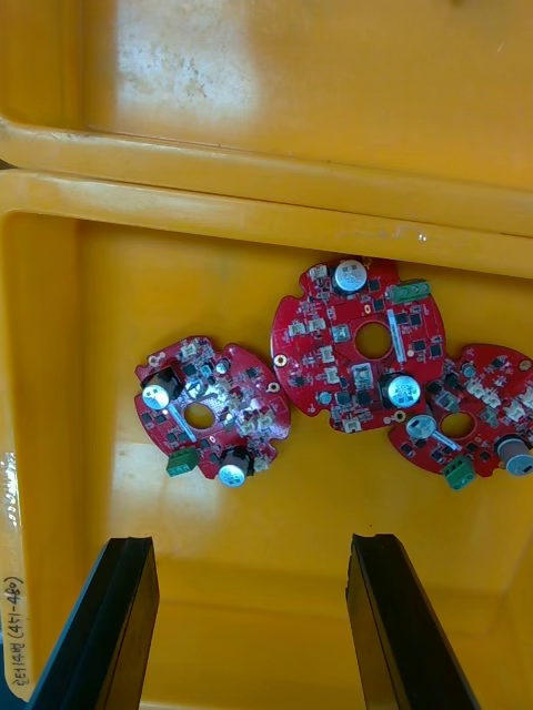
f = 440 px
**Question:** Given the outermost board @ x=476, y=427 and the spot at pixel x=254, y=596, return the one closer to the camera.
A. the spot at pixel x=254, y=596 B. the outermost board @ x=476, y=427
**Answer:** B

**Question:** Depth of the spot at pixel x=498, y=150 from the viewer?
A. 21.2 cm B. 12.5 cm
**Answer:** A

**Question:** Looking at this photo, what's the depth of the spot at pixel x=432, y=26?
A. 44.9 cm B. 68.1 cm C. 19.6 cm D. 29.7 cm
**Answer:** C

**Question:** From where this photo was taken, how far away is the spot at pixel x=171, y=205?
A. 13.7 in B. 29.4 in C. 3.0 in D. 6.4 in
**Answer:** D

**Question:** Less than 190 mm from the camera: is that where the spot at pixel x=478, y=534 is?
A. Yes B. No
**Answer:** B

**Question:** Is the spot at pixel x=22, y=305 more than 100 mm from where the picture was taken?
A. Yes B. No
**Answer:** A

